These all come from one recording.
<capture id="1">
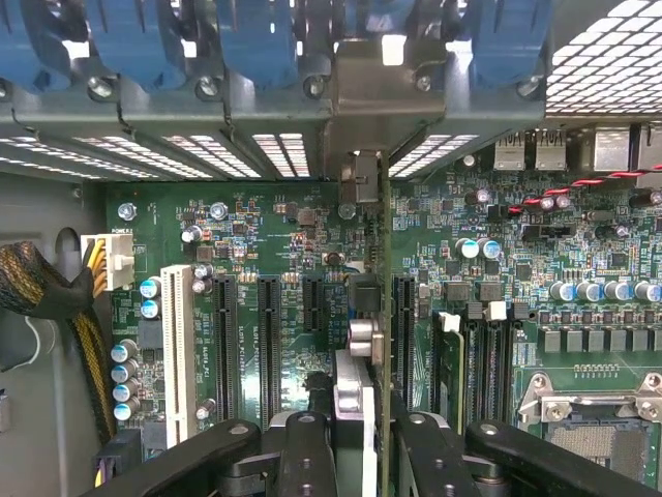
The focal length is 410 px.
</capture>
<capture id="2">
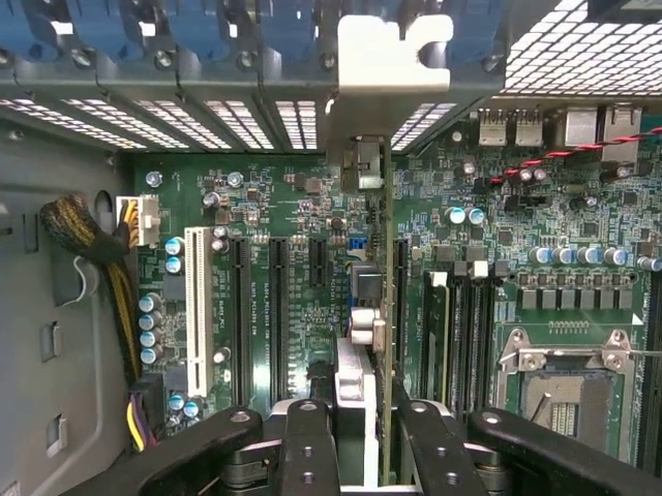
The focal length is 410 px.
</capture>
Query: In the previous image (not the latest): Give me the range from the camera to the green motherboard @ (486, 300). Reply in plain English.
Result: I'd say 184 millimetres.
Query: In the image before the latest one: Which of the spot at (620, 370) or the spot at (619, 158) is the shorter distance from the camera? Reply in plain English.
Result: Pretty sure it's the spot at (619, 158).
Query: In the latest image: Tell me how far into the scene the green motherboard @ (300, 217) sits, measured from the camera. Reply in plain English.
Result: Approximately 212 millimetres.
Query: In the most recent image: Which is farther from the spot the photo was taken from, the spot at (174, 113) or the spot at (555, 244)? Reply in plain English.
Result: It's the spot at (555, 244).
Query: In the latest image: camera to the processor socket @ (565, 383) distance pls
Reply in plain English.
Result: It's about 220 millimetres away.
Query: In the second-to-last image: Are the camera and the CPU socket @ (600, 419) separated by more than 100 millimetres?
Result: yes
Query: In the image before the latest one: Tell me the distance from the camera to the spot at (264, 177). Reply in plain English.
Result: About 173 millimetres.
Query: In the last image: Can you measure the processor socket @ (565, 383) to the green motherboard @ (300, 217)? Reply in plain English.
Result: Approximately 170 millimetres.
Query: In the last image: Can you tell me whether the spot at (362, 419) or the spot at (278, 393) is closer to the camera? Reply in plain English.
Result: The spot at (362, 419), I think.
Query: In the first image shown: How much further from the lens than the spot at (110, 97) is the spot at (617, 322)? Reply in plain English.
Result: About 116 millimetres further away.
